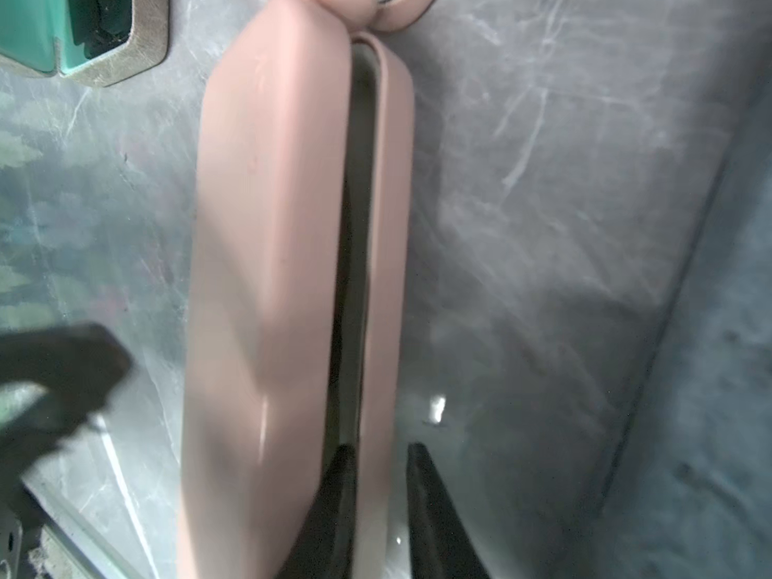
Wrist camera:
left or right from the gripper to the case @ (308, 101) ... Left.
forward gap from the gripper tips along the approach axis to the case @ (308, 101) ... 2.0 centimeters.
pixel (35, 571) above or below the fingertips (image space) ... Below.
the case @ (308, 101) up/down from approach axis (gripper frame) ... 8.4 centimeters up.
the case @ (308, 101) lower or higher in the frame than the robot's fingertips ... Higher.
